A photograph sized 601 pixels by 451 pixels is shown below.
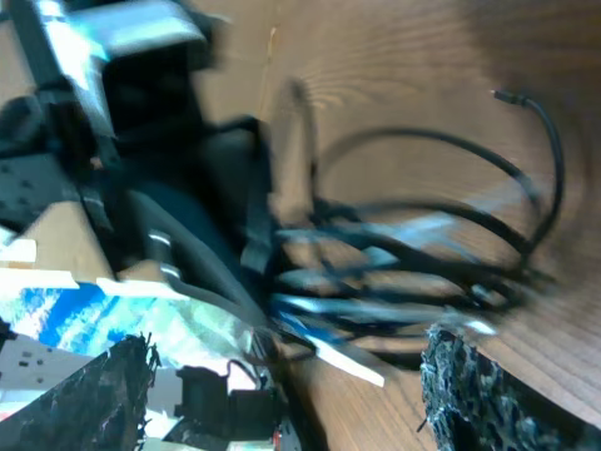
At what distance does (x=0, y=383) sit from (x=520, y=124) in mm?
471

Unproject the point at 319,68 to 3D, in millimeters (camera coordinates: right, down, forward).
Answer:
(29, -241, 625)

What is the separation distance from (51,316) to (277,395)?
2.431 feet

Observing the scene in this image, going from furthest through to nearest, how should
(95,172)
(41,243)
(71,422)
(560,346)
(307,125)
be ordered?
(41,243), (307,125), (560,346), (95,172), (71,422)

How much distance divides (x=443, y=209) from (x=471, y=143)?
52 mm

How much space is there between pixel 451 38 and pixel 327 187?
0.243 meters

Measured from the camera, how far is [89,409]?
0.064 metres

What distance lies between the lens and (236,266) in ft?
0.498

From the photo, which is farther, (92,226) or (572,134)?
(572,134)

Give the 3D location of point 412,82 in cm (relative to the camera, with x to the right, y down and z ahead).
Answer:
(10.3, -13.2, 37.9)

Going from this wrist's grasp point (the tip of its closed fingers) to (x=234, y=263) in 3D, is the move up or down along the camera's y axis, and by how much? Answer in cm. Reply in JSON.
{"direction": "up", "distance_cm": 2.0}

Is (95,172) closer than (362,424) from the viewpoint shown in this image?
Yes

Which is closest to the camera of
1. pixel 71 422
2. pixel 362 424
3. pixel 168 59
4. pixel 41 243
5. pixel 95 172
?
pixel 71 422

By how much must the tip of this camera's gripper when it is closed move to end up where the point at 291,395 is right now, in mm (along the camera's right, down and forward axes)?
(-7, 191, 444)

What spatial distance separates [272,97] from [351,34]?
0.399m

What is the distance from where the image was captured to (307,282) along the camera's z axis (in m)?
0.149

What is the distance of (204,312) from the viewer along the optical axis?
3.596ft

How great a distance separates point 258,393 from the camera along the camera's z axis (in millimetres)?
547

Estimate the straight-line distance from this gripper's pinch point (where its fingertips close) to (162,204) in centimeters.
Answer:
9.2

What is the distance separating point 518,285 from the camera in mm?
247

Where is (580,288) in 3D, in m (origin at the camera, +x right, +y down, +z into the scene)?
(0.142, 0.032, 0.213)

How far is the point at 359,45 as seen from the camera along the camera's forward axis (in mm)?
496

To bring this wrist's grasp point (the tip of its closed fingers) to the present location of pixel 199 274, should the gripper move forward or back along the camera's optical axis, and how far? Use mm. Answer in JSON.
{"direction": "forward", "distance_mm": 75}

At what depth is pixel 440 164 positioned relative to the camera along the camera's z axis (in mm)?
328

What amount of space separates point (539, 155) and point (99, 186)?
0.783 feet

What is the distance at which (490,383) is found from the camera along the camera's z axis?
0.238 ft
